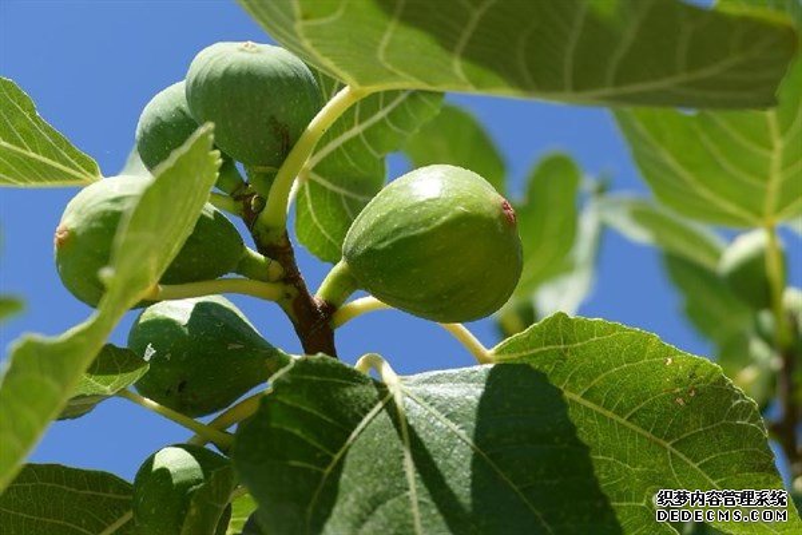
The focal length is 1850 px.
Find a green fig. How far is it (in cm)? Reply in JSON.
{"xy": [433, 248], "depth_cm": 46.0}
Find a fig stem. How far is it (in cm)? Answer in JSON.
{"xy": [451, 328], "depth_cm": 51.9}
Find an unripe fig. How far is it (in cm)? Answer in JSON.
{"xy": [103, 225], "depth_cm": 45.7}
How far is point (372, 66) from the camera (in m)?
0.452
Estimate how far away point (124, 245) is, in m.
0.392
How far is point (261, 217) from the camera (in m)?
0.498
